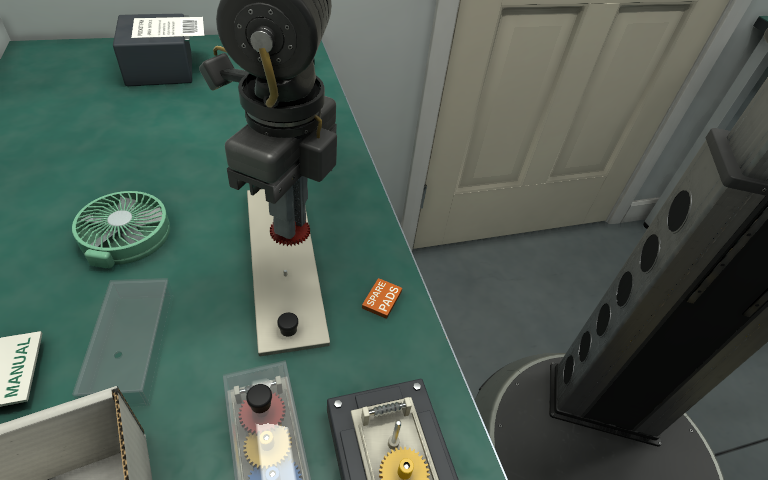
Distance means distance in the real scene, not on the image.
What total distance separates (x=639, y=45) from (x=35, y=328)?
148.9cm

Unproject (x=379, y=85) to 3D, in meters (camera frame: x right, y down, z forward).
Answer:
(-0.011, -0.379, 1.224)

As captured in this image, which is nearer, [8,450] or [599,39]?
[8,450]

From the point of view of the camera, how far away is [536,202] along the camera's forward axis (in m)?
1.72

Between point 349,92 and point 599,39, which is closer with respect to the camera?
point 349,92

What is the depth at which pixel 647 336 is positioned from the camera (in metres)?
0.84

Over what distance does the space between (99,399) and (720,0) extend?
163.9 centimetres

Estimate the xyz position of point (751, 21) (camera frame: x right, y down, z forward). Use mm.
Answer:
(1031, -613, 1400)

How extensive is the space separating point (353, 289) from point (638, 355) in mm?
577

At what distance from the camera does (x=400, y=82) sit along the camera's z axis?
4.049 ft

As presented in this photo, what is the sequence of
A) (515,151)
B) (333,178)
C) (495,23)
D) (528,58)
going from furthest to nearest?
(515,151) > (528,58) > (495,23) > (333,178)

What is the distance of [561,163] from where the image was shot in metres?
1.62

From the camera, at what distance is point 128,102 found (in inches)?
32.40

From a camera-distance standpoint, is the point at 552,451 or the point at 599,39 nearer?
the point at 552,451

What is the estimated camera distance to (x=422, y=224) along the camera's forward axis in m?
1.64

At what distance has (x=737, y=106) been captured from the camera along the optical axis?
1.53 metres

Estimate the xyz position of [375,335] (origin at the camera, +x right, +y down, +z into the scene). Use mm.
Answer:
(-9, 106, 552)

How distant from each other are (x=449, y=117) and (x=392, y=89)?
0.20m

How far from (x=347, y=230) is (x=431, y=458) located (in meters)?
0.32

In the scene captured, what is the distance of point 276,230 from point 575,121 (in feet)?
4.14

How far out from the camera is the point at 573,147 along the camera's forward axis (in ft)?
5.18

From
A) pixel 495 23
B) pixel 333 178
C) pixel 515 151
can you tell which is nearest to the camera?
pixel 333 178

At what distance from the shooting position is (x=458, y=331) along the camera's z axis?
1.51 m
